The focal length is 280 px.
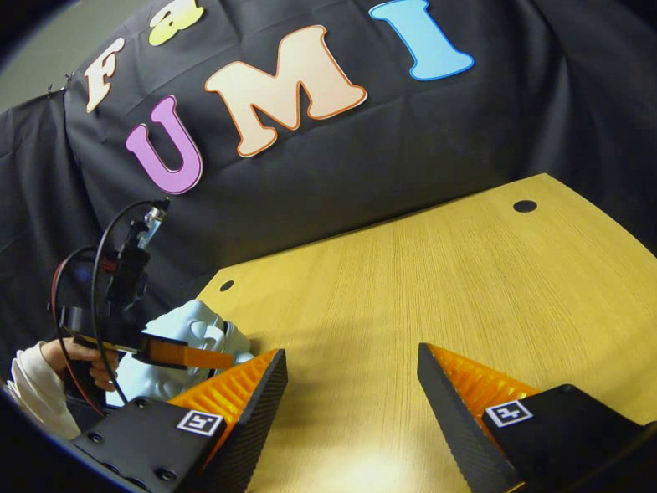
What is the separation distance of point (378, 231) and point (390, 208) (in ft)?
0.259

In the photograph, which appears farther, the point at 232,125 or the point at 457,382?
the point at 232,125

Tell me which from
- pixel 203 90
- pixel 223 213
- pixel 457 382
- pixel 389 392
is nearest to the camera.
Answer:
pixel 457 382

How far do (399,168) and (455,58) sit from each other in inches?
15.20

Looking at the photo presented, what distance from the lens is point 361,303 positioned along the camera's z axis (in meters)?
0.515

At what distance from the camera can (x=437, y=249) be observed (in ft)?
1.828

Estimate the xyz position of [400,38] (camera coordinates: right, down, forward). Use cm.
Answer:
(16.5, -58.1, 45.5)

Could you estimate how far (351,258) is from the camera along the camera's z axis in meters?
0.668

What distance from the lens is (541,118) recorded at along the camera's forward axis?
506 millimetres

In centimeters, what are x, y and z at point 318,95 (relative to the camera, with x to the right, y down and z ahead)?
(-3.2, -41.6, 56.4)

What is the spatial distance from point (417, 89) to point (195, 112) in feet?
1.961

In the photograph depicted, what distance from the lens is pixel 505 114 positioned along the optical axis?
0.522 metres

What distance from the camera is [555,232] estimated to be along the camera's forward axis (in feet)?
1.353

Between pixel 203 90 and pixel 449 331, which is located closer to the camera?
pixel 449 331

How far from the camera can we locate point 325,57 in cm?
51.0

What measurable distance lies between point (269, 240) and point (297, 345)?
1.420 feet

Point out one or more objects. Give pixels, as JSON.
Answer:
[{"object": "suitcase", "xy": [188, 339]}]

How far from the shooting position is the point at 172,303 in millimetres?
997
